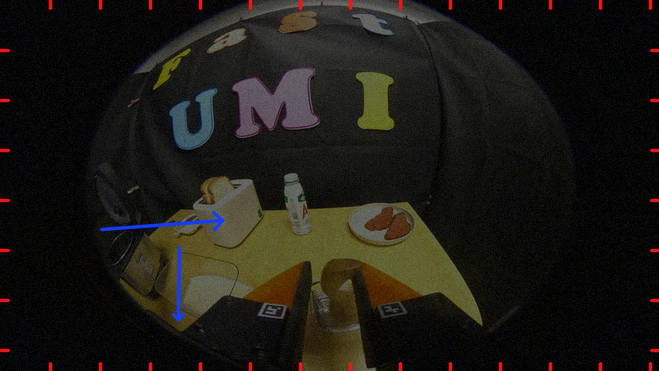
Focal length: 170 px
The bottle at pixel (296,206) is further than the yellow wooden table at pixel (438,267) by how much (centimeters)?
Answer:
Around 16 cm.
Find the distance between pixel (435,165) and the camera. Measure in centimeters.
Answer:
Around 75 cm.
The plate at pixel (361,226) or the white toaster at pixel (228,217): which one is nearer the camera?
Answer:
The white toaster.
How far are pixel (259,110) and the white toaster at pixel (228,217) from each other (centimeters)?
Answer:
Around 49 cm.
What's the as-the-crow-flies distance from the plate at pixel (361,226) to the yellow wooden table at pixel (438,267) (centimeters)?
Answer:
Around 27 cm.
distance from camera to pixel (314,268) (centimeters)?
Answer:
Around 35 cm.
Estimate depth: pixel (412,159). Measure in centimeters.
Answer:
Around 72 cm.
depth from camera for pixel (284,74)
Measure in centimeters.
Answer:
Around 51 cm.
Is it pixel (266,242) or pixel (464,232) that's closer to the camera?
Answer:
Pixel (266,242).
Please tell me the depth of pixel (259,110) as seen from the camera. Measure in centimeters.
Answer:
Around 57 cm.
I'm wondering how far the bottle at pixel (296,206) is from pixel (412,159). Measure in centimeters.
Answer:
Around 60 cm.
